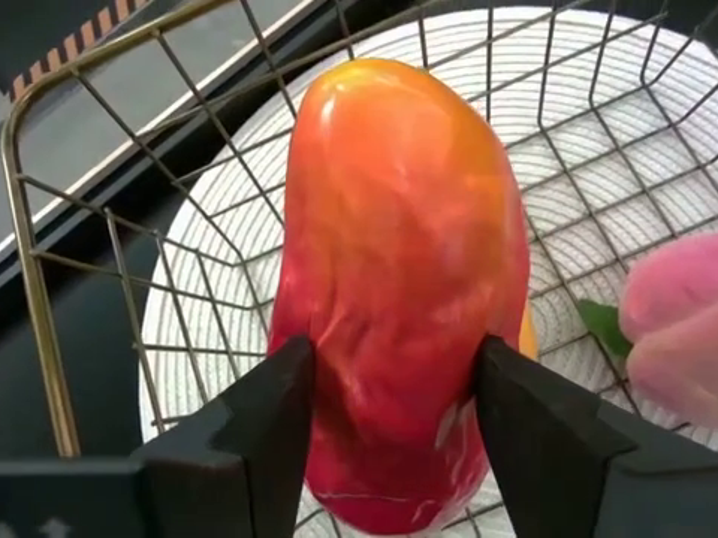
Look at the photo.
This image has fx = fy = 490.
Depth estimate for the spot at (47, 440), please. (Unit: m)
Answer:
0.245 meters
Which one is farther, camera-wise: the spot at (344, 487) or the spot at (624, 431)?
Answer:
the spot at (344, 487)
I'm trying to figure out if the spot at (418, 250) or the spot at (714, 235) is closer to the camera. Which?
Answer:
the spot at (418, 250)
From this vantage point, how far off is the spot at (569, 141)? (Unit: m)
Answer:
0.251 meters
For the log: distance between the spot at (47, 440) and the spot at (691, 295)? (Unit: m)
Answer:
0.297 meters
